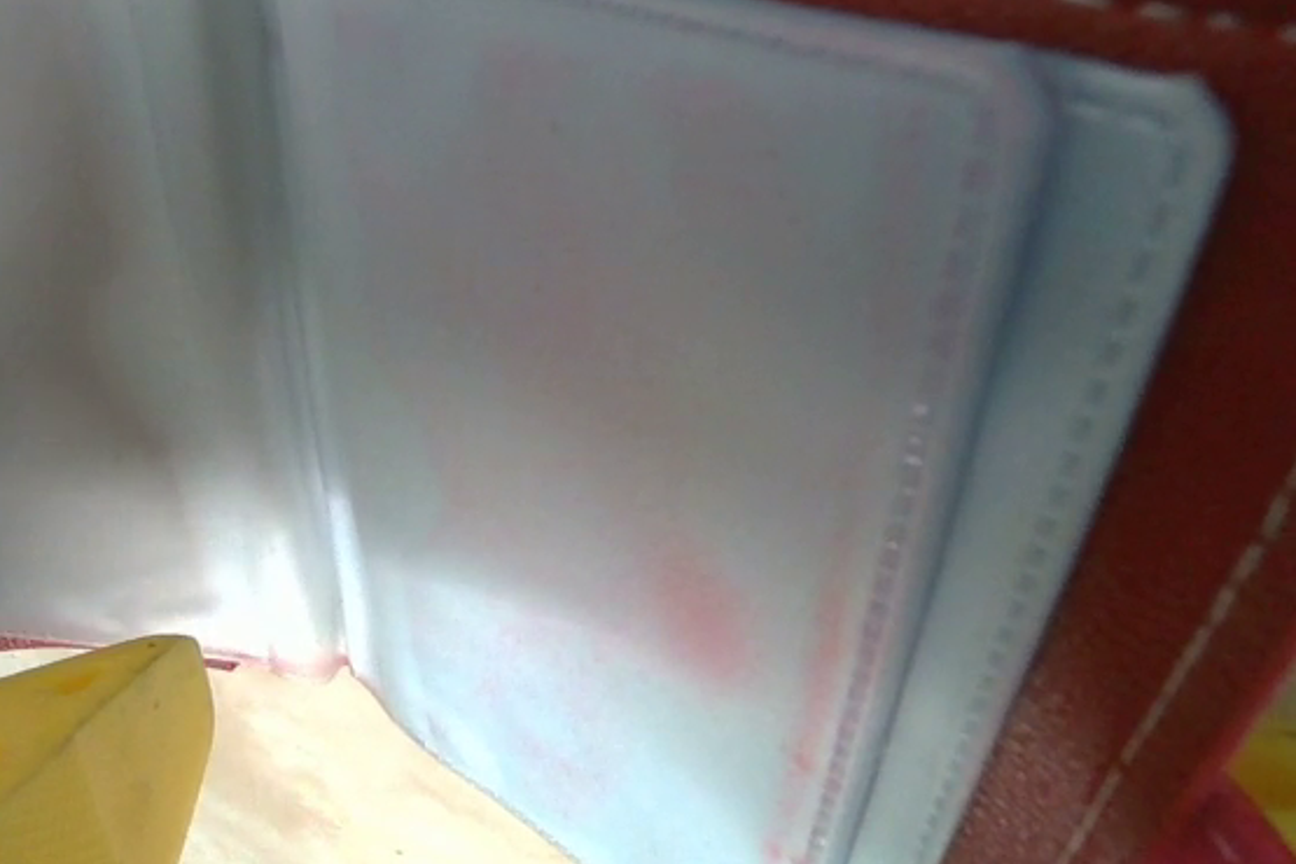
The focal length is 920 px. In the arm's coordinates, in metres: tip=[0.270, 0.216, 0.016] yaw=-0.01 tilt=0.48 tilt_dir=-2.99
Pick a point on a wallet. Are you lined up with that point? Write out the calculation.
Wallet: at (694, 328)
Where the gripper would land: (564, 679)
Offset right in the picture: about 0.011 m
Offset up in the picture: about 0.045 m
Picture right, in the arm's axes = (cos(yaw), sin(yaw)) = (cos(-0.01), sin(-0.01)) = (1.000, -0.010)
Picture up, in the arm's axes = (-sin(yaw), cos(yaw)) = (0.010, 1.000)
Move = offset right * picture right + offset up * picture up = 0.011 * (1.000, -0.010) + 0.045 * (0.010, 1.000) = (0.011, 0.045) m
Goal = tip + move = (0.270, 0.216) + (0.011, 0.045) = (0.281, 0.261) m
Distance to move = sqrt(0.011^2 + 0.045^2) = 0.046 m
Lined up (within 0.02 m)? 0.046 >= 0.02, so no
